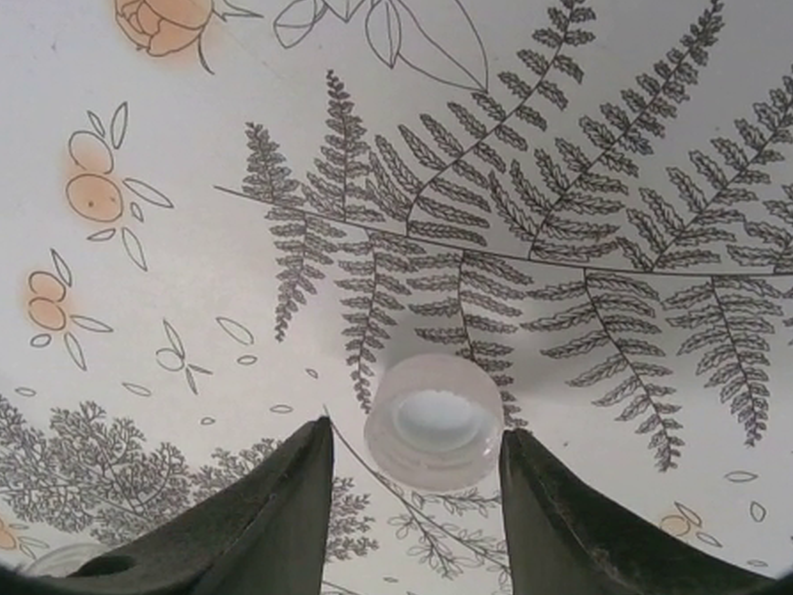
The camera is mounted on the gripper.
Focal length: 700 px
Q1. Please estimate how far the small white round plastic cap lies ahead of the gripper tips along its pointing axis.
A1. 0.2 inches

